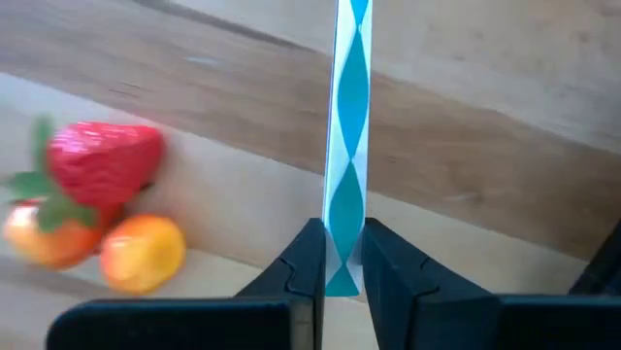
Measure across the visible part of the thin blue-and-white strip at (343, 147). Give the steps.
Actual size ≈ 1.2 cm
Opposite edges: (327, 147), (366, 148)
Size in the image = √((366 − 327)² + (148 − 147)²) = 39 px
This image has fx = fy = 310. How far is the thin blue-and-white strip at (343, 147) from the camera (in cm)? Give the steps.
Depth = focal length × actual size / size in the image = 310 × 1.2 / 39 = 9.5 cm
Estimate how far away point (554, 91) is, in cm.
10.7
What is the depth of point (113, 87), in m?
0.12
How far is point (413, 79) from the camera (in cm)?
10.8
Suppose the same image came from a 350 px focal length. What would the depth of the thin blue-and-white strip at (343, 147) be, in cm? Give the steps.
Depth = focal length × actual size / size in the image = 350 × 1.2 / 39 = 10.8 cm
